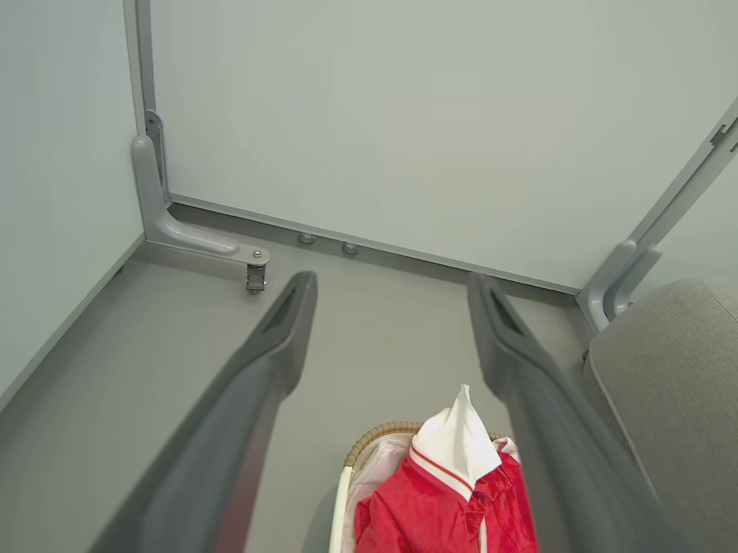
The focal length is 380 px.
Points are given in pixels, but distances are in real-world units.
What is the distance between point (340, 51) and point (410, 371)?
21.36 inches

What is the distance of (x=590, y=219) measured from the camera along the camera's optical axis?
2.429ft

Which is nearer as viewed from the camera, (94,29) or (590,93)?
(94,29)

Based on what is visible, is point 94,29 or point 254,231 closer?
point 94,29

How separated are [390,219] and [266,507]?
52.7cm

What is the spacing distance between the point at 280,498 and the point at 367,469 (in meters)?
0.144

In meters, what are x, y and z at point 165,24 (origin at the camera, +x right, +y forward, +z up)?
(-0.308, 0.549, 0.382)

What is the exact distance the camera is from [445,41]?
55.1 cm

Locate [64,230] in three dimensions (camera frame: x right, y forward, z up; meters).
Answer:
(-0.360, 0.442, 0.054)

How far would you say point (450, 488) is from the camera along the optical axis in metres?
0.376

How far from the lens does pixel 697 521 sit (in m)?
0.411

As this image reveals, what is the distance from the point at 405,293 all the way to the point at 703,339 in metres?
0.504

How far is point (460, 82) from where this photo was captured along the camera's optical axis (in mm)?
588

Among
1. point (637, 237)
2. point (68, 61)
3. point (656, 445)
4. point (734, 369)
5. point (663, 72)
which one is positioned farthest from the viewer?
point (637, 237)

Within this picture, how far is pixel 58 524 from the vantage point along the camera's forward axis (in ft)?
1.330

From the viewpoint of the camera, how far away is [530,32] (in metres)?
0.539

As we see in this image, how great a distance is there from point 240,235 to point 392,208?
34.0 centimetres

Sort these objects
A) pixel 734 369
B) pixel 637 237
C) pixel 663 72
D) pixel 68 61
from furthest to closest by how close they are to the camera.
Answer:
1. pixel 637 237
2. pixel 663 72
3. pixel 734 369
4. pixel 68 61

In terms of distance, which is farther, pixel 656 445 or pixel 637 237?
pixel 637 237

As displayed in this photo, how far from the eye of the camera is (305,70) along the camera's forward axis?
1.920 feet

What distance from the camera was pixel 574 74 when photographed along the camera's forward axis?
1.875 ft

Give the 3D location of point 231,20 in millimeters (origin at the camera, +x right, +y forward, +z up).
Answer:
(-206, 542, 384)

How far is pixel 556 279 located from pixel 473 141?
1.324ft
